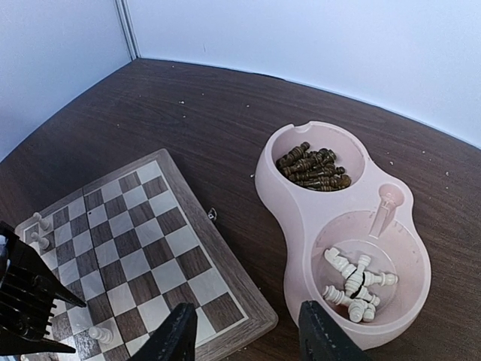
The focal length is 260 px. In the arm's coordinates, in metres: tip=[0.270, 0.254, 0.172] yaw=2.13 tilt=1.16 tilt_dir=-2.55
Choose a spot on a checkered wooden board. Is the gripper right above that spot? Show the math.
Checkered wooden board: at (128, 251)
Where the gripper would land: (260, 347)
Gap right in the picture ≈ -0.145 m
Gap up in the picture ≈ 0.094 m
Picture right, in the arm's axes = (cos(yaw), sin(yaw)) = (cos(2.13), sin(2.13)) = (-0.531, 0.848)
Picture up, in the arm's axes = (-sin(yaw), cos(yaw)) = (-0.848, -0.531)
Move = gap right * picture right + gap up * picture up = -0.145 * (-0.531, 0.848) + 0.094 * (-0.848, -0.531) = (-0.003, -0.173) m
New position = tip + move = (0.270, 0.254) + (-0.003, -0.173) = (0.267, 0.081) m
Distance to move = sqrt((-0.003)^2 + (-0.173)^2) = 0.173 m
Lined up (within 0.02 m)? 0.173 >= 0.02, so no
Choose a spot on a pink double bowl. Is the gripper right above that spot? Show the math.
Pink double bowl: at (364, 218)
Where the gripper would land: (260, 347)
Gap right in the picture ≈ 0.119 m
Gap up in the picture ≈ 0.117 m
Picture right, in the arm's axes = (cos(yaw), sin(yaw)) = (cos(2.13), sin(2.13)) = (-0.531, 0.848)
Picture up, in the arm's axes = (-sin(yaw), cos(yaw)) = (-0.848, -0.531)
Move = gap right * picture right + gap up * picture up = 0.119 * (-0.531, 0.848) + 0.117 * (-0.848, -0.531) = (-0.162, 0.039) m
New position = tip + move = (0.270, 0.254) + (-0.162, 0.039) = (0.108, 0.293) m
Distance to move = sqrt((-0.162)^2 + 0.039^2) = 0.167 m
Lined up (within 0.02 m)? 0.167 >= 0.02, so no
